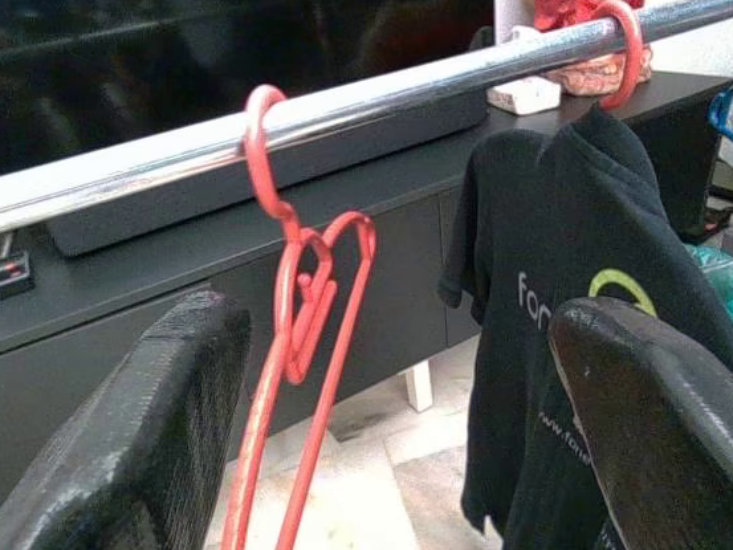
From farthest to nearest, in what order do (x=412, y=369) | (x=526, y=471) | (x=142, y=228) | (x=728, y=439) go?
(x=412, y=369), (x=142, y=228), (x=526, y=471), (x=728, y=439)

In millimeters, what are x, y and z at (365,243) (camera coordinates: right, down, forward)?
(-1, -27, 468)

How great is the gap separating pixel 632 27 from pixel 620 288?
0.15 metres

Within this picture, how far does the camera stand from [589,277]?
1.162 feet

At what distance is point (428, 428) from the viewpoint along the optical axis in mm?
1093

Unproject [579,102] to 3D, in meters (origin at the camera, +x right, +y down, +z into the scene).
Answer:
(0.427, -0.345, 1.086)

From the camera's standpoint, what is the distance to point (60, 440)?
0.199 feet

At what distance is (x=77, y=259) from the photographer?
782 millimetres

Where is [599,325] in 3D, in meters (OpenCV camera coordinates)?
(0.038, 0.008, 0.087)

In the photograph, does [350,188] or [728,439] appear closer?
[728,439]

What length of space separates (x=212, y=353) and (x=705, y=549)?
0.218 feet

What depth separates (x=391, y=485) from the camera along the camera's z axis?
99.9cm

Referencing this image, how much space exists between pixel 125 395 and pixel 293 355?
8.01 inches

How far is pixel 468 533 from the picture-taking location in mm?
905

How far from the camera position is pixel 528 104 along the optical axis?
1.04m

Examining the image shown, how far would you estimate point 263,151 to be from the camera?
0.763ft

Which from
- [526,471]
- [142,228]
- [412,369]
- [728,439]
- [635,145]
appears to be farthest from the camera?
[412,369]

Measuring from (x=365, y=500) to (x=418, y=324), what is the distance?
13.87 inches

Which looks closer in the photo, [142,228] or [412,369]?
[142,228]

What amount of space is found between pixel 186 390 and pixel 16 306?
763 mm

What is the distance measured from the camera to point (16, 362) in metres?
0.64

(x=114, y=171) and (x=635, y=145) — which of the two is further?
(x=635, y=145)

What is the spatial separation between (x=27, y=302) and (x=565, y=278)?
0.66m
